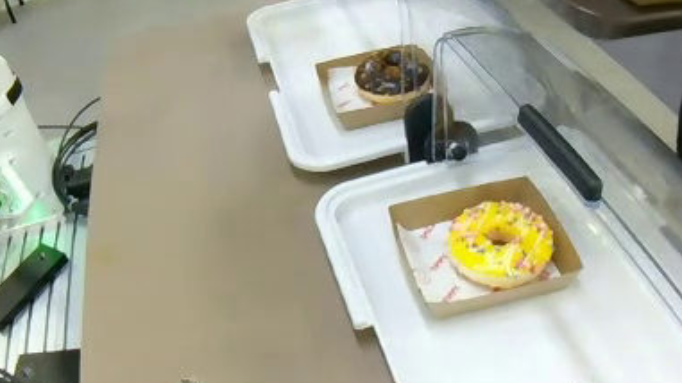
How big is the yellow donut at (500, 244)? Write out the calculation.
True size ≈ 9.2 cm
Edges: (448, 245), (552, 245)
Apparent size = 552 - 448 = 104 px
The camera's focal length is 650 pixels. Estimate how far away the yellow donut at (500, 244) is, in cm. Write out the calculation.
Distance from the camera = focal length * true size / apparent size = 650 * 9.2 / 104 = 57.5 cm
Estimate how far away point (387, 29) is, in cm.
92.8
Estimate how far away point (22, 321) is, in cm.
80.7
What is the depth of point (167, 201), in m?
0.72
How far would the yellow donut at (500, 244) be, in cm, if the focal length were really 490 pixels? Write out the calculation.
Distance from the camera = focal length * true size / apparent size = 490 * 9.2 / 104 = 43.3 cm
